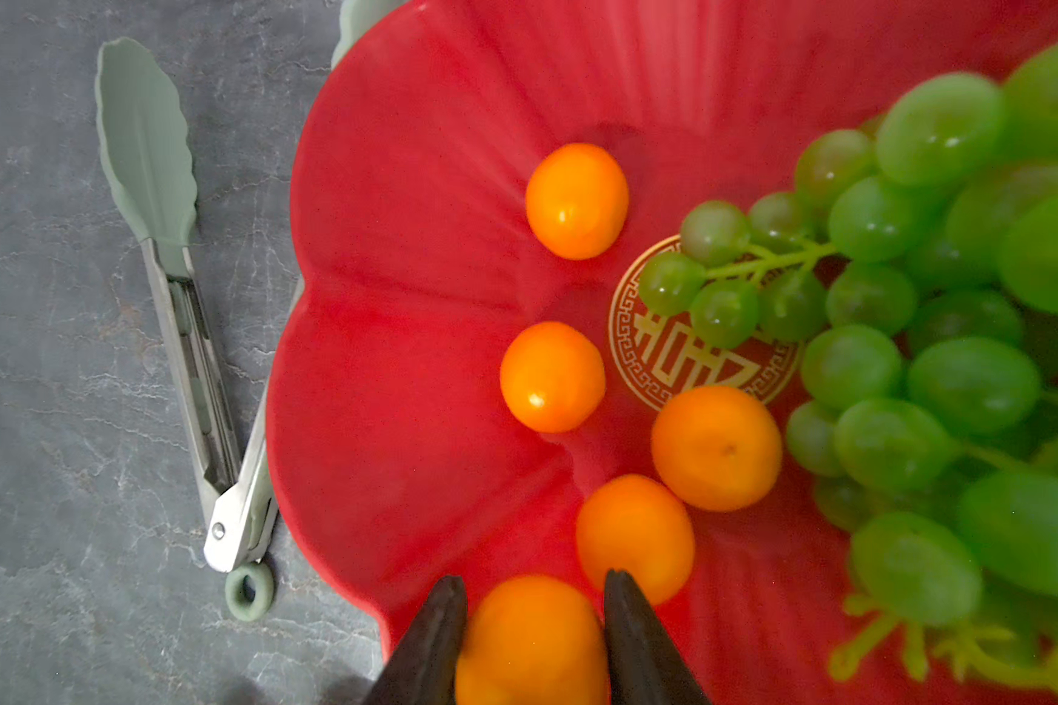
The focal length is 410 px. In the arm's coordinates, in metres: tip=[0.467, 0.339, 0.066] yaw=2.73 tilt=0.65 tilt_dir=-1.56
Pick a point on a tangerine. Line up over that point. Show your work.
Tangerine: at (530, 655)
Where the gripper would land: (527, 594)
Offset right in the picture ≈ 0.007 m
Offset up in the picture ≈ 0.000 m
Picture right, in the arm's axes = (cos(yaw), sin(yaw)) = (cos(2.73), sin(2.73)) = (-0.916, 0.400)
Picture up, in the arm's axes = (-sin(yaw), cos(yaw)) = (-0.400, -0.916)
Move = offset right × picture right + offset up × picture up = 0.007 × (-0.916, 0.400) + 0.000 × (-0.400, -0.916) = (-0.006, 0.003) m
Target = tip + move = (0.467, 0.339) + (-0.006, 0.003) = (0.461, 0.342) m
Length of the move = √((-0.006)² + 0.003²) = 0.007 m
Lined up to begin with (within 0.02 m)? 0.007 < 0.02, so yes
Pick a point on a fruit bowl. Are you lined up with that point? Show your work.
Fruit bowl: at (404, 252)
Where the gripper would land: (527, 594)
Offset right in the picture ≈ -0.048 m
Offset up in the picture ≈ 0.089 m
Picture right, in the arm's axes = (cos(yaw), sin(yaw)) = (cos(2.73), sin(2.73)) = (-0.916, 0.400)
Picture up, in the arm's axes = (-sin(yaw), cos(yaw)) = (-0.400, -0.916)
Move = offset right × picture right + offset up × picture up = -0.048 × (-0.916, 0.400) + 0.089 × (-0.400, -0.916) = (0.008, -0.101) m
Target = tip + move = (0.467, 0.339) + (0.008, -0.101) = (0.475, 0.238) m
Length of the move = √(0.008² + (-0.101)²) = 0.101 m
Lined up (within 0.02 m)? 0.101 ≥ 0.02, so no
